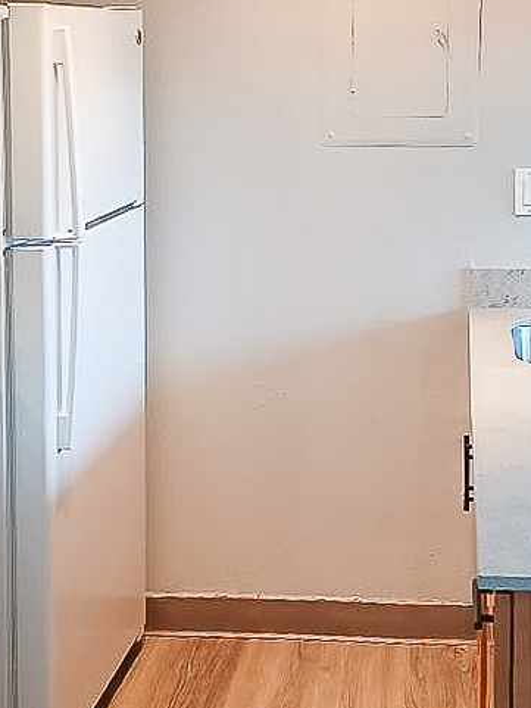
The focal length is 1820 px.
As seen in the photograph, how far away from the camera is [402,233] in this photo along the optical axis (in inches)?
171

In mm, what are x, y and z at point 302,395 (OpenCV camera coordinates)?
(89, 100, 4431)

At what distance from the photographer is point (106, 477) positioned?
13.1ft

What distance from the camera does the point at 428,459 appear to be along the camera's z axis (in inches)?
174

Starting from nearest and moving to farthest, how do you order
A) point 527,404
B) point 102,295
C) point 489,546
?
1. point 489,546
2. point 527,404
3. point 102,295

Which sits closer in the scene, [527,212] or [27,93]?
[27,93]

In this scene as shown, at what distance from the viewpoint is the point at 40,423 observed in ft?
11.5

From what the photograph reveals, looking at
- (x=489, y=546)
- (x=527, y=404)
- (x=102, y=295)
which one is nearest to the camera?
(x=489, y=546)

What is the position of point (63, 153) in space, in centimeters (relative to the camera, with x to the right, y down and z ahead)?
(-39, -39, 352)

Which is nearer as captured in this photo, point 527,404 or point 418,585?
point 527,404

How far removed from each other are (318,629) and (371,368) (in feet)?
2.21

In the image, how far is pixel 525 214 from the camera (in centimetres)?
428

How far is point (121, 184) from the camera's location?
402cm

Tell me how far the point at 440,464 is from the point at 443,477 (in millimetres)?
33

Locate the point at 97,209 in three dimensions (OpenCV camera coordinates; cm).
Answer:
(-35, -30, 379)

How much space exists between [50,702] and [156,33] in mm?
1649

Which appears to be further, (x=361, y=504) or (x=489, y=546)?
(x=361, y=504)

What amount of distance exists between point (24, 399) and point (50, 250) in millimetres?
290

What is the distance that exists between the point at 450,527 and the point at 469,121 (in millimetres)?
984

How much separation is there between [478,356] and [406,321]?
2.49 ft

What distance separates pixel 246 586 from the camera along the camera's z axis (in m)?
4.55

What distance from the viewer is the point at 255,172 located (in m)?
4.36

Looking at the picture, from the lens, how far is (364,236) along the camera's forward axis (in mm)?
4350
